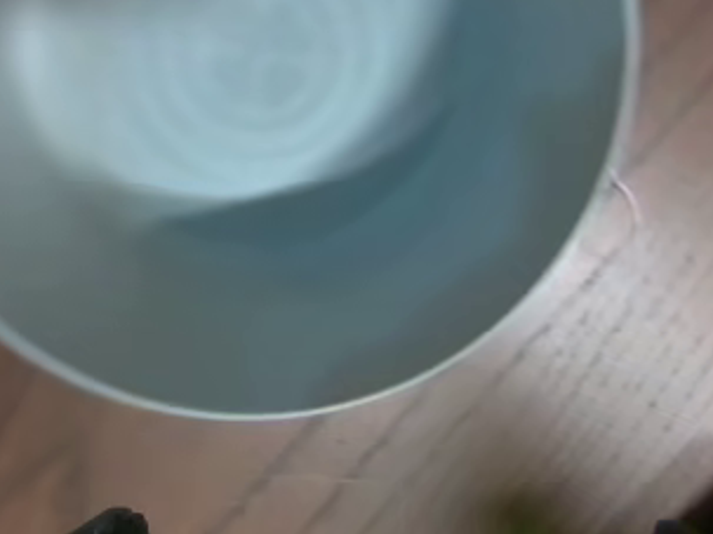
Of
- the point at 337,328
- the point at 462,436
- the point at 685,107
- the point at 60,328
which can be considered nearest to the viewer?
the point at 60,328

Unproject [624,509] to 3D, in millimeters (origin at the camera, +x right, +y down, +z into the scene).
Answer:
(88, 79, 242)

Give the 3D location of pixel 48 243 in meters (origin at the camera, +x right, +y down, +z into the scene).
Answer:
(-0.062, -0.005, 0.156)

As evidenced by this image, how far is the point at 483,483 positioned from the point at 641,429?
0.167 ft

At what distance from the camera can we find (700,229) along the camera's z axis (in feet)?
0.651

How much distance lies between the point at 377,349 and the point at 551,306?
6.7 centimetres

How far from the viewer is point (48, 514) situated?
20.6 centimetres

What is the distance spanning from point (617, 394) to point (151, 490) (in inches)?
5.31

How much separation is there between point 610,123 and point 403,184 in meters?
0.051

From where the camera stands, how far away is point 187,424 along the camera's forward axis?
20.0 centimetres

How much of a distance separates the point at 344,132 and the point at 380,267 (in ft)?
0.101

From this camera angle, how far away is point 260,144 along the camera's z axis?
0.559ft

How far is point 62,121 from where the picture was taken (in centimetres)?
16.2

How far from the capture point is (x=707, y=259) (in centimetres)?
20.3

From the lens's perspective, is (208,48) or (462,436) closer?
(208,48)

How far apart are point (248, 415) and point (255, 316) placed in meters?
0.027

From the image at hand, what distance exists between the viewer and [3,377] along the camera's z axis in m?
0.186

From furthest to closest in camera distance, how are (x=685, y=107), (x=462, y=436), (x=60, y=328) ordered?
1. (x=462, y=436)
2. (x=685, y=107)
3. (x=60, y=328)

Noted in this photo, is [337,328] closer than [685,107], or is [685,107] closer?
[337,328]

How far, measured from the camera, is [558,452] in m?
0.226

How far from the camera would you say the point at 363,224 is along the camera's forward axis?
0.179 m

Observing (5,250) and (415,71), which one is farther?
(415,71)

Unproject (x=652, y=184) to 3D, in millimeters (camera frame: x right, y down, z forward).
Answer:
(75, -21, 190)
